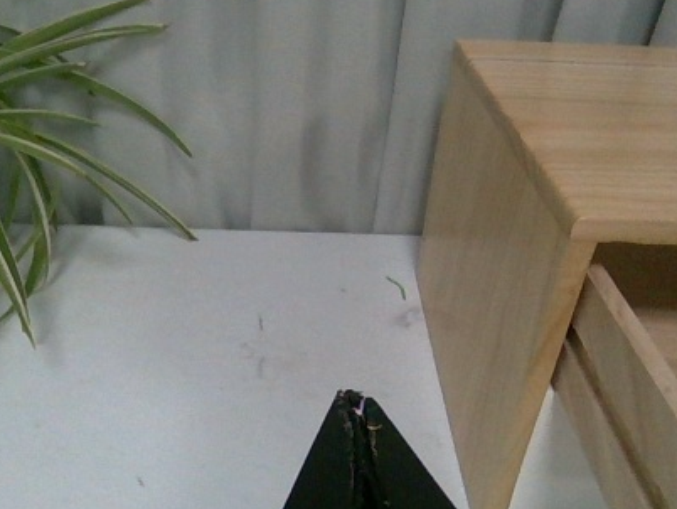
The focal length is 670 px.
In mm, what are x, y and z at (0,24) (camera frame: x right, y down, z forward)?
(-268, -183, 510)

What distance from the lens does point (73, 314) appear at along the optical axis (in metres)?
0.521

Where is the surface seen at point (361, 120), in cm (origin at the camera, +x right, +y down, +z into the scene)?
(1.9, -11.6, 58.5)

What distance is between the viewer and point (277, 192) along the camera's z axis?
2.046 ft

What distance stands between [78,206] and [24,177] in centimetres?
10.1

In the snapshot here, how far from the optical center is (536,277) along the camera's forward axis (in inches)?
12.30

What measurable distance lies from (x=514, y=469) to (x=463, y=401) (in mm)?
74

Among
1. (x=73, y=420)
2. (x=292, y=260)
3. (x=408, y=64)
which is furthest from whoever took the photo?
(x=292, y=260)

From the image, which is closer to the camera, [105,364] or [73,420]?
[73,420]

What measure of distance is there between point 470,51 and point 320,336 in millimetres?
236

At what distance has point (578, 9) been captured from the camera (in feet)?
1.715

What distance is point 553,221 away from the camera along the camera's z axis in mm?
296

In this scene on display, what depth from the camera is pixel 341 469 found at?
0.080 meters

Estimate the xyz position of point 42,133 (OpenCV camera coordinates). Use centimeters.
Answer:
(-24.3, -9.9, 53.5)

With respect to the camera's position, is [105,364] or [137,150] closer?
[105,364]

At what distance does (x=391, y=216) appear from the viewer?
0.639 metres

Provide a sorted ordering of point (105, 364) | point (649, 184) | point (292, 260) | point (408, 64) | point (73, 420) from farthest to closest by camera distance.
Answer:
point (292, 260)
point (408, 64)
point (105, 364)
point (73, 420)
point (649, 184)

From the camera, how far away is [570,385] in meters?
0.306

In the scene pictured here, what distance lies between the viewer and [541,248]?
30.7 centimetres

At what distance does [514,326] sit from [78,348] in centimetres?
32.0

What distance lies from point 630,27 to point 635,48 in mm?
33

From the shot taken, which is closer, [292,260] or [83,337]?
[83,337]

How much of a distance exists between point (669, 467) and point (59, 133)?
51.1 centimetres
